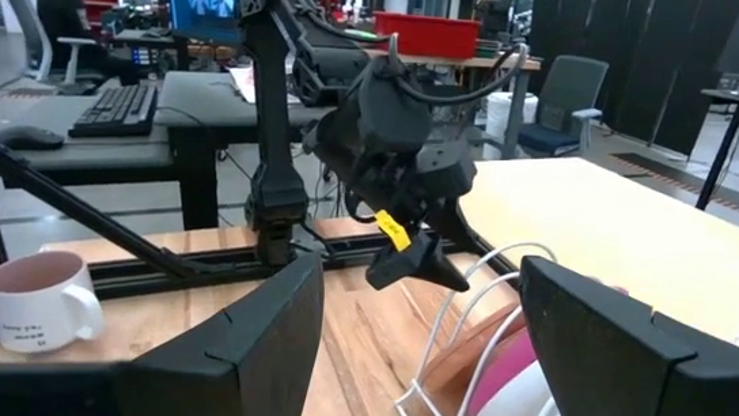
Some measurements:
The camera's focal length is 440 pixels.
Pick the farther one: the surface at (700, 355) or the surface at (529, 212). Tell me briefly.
The surface at (529, 212) is the farther one.
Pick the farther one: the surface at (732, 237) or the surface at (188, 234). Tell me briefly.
The surface at (732, 237) is the farther one.
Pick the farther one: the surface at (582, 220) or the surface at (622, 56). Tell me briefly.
The surface at (622, 56) is the farther one.
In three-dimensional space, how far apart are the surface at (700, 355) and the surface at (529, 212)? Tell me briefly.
Roughly 1016mm in a straight line.
